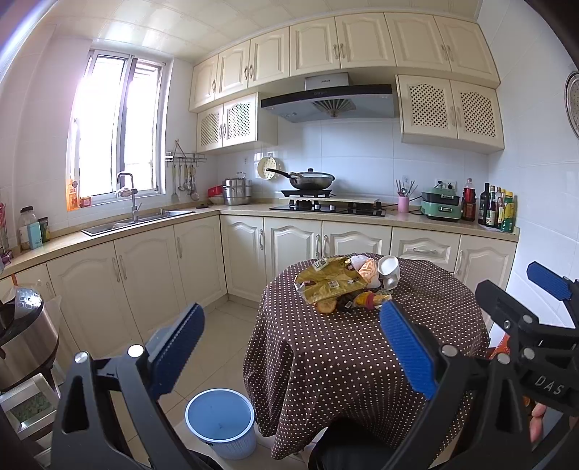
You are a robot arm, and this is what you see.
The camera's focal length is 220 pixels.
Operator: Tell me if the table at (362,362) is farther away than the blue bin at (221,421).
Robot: No
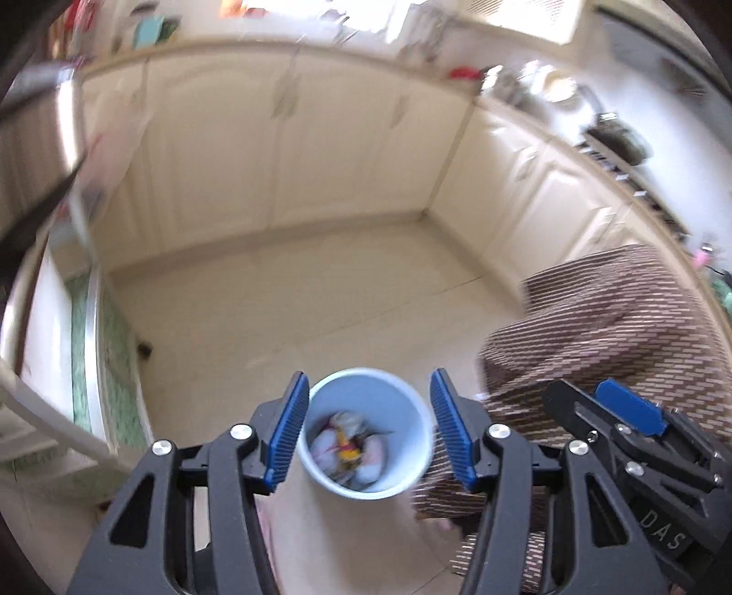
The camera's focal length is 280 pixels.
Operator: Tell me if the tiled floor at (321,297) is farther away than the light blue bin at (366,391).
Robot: Yes
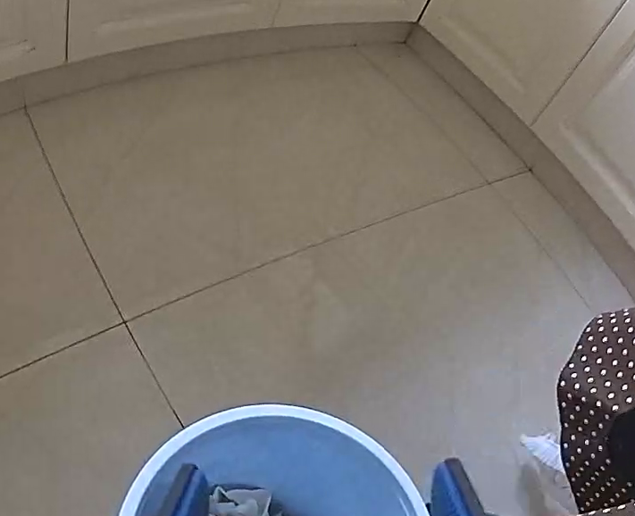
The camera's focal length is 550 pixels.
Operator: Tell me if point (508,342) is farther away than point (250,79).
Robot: No
